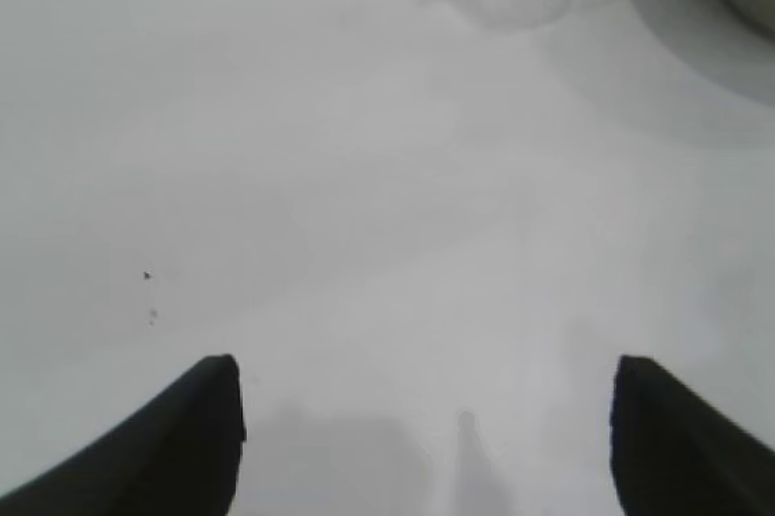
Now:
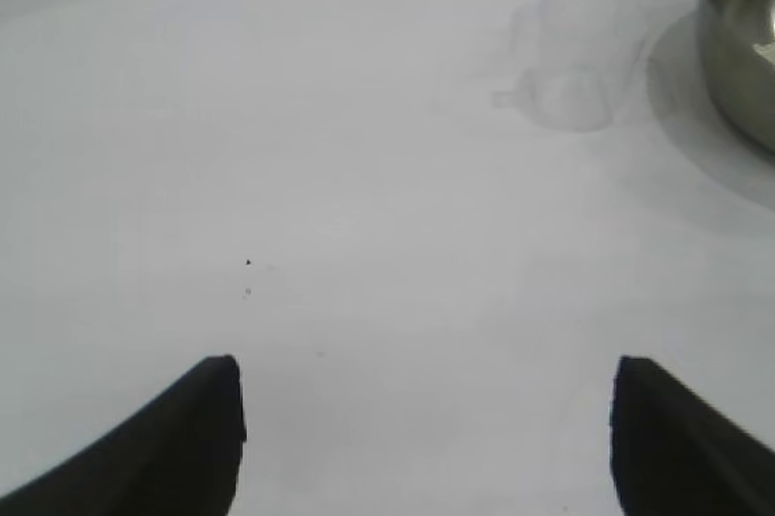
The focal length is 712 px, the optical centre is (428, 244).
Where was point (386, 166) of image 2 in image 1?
[303, 114]
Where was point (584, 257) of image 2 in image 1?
[553, 204]
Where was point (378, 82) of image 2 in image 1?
out of view
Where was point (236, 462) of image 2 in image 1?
on the gripper
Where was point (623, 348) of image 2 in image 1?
[608, 316]
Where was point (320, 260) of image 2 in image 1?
[246, 258]
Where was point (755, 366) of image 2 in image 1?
[754, 315]
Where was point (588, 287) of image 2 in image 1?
[561, 244]
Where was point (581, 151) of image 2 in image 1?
[537, 55]
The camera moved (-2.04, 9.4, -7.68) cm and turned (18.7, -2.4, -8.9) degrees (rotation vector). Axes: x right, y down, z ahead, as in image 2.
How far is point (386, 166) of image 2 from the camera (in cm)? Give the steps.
Match in image 1: (303, 114)
Lens distortion: small
With the camera's turn undone = (303, 114) rotated by (-18.7, 2.4, 8.9) degrees = (338, 332)
Parallax in y = 332 - 166 = 166 px
Pixels from centre = 332 - 244 = 88 px
Depth = (focal length * move down - pixels from centre * move ahead) / parallax = (712 * 9.4 - 88 * (-7.68)) / 166 = (6692.8 - (-675.84)) / 166 = 7368.64 / 166 = 44.4 cm
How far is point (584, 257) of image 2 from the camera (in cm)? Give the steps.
Match in image 1: (553, 204)
Lens distortion: small
With the camera's turn undone = (553, 204) rotated by (-18.7, 2.4, 8.9) degrees = (576, 465)
Parallax in y = 465 - 257 = 208 px
Pixels from centre = 465 - 244 = 221 px
Depth = (focal length * move down - pixels from centre * move ahead) / parallax = (712 * 9.4 - 221 * (-7.68)) / 208 = (6692.8 - (-1697.28)) / 208 = 8390.08 / 208 = 40.3 cm
